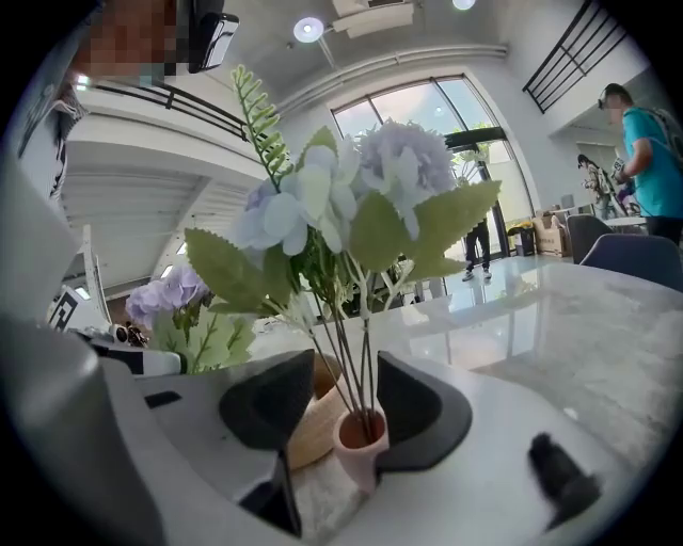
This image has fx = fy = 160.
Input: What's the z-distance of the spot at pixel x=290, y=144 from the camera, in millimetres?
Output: About 3092 millimetres.
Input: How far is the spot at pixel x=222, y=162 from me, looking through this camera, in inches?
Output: About 53.7 inches.
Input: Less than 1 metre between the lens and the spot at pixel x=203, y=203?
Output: No.
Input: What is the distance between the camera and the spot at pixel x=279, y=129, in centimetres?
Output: About 305.6 centimetres.
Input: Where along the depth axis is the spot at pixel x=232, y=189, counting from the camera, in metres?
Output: About 2.200 metres.
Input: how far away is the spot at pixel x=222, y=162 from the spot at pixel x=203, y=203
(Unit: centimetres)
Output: About 125.7 centimetres.
